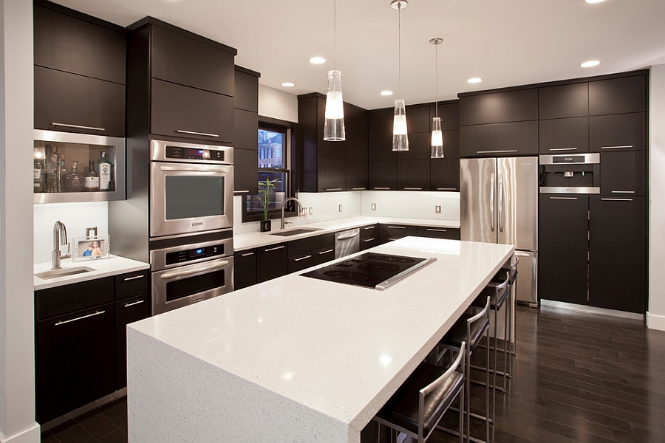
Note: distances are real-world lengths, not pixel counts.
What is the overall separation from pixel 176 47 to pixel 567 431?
357 cm

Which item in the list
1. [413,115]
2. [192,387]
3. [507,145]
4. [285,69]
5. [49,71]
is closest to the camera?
[192,387]

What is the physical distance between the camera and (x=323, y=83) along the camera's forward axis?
4.51 meters

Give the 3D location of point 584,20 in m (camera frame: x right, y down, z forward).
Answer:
(1.78, -1.42, 2.84)

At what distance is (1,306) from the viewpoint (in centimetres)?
212

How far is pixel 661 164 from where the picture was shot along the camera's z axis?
3.98 m

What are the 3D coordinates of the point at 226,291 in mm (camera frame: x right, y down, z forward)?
(-885, 583, 3361)

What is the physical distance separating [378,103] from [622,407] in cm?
436

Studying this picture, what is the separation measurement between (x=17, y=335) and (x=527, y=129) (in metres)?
4.95

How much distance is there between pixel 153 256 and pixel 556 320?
3966mm

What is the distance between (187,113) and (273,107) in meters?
1.85

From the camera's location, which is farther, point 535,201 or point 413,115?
point 413,115

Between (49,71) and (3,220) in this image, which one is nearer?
(3,220)

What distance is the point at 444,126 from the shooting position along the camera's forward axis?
18.1ft

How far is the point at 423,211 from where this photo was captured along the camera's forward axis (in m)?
6.13

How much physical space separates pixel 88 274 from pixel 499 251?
2917 millimetres

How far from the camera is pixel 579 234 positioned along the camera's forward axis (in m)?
4.43

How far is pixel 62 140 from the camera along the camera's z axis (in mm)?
2588

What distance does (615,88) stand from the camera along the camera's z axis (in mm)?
4219

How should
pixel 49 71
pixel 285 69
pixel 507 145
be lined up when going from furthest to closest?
pixel 507 145
pixel 285 69
pixel 49 71

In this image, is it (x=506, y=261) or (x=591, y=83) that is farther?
(x=591, y=83)

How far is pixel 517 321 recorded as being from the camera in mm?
4223

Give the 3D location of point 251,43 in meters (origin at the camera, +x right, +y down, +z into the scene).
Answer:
(-0.66, -1.44, 3.27)
